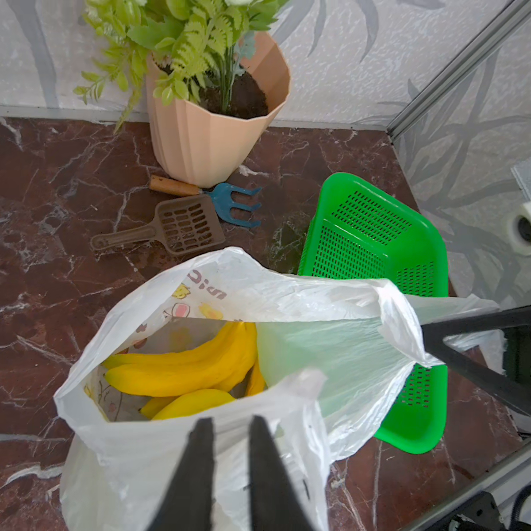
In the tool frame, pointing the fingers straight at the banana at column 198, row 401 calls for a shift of 4 cm left and 19 cm down.
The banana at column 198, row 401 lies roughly 26 cm from the fingertips.
